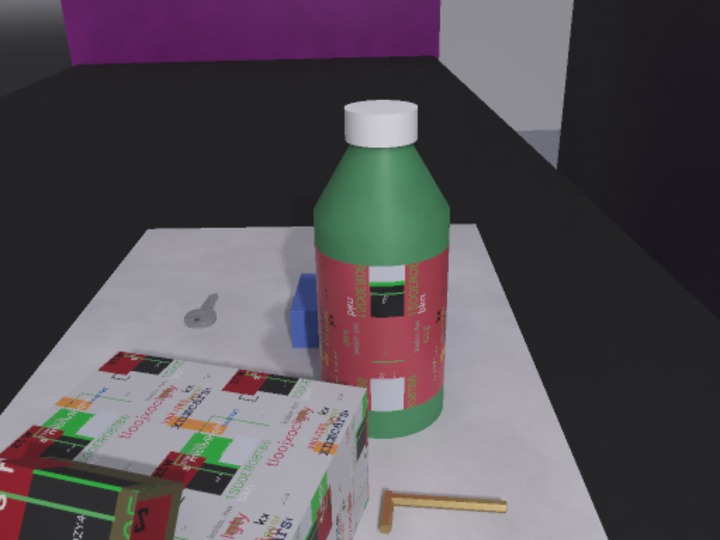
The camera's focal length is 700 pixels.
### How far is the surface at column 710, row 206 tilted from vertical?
0 degrees.

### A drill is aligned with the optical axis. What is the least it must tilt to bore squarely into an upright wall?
24 degrees.

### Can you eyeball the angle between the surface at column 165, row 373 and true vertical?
90 degrees.

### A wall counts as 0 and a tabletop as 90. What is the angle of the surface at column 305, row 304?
89 degrees.

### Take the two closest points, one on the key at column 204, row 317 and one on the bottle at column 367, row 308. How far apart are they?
9.8 cm.

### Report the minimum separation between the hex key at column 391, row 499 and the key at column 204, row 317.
17.6 cm.

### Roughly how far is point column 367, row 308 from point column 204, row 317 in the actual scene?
16.1 cm.

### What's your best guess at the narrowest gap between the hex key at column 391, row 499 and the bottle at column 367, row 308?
3.8 cm.

